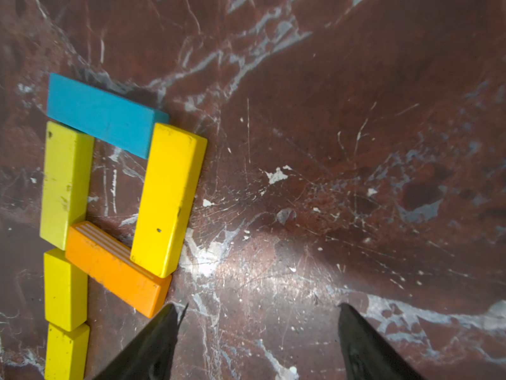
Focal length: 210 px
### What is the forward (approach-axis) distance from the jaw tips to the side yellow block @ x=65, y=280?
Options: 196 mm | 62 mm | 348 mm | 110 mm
62 mm

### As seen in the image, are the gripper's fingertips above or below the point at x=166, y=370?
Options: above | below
above

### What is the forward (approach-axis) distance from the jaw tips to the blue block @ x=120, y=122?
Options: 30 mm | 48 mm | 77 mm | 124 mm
77 mm

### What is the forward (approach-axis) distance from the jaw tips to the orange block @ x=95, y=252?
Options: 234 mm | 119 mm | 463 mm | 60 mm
60 mm

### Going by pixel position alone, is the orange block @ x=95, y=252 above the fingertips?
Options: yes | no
yes

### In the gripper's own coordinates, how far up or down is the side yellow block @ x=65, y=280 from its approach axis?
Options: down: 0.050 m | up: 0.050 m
down: 0.050 m

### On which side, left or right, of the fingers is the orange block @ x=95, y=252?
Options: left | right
left

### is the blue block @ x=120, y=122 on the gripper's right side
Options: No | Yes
No

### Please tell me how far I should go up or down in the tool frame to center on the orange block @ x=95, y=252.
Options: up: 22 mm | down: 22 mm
down: 22 mm

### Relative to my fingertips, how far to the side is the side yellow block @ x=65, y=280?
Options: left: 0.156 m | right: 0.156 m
left: 0.156 m

